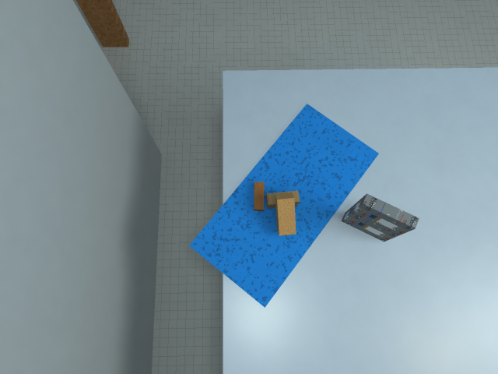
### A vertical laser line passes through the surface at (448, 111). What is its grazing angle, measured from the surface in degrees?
90 degrees.

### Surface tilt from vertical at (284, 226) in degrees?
53 degrees.

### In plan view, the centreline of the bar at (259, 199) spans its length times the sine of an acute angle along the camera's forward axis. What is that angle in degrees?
89 degrees.

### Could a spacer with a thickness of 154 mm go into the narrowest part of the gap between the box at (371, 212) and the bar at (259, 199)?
Yes.

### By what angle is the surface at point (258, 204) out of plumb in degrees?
89 degrees.

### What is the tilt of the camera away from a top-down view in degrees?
16 degrees.

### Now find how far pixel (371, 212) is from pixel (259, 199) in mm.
306 mm.

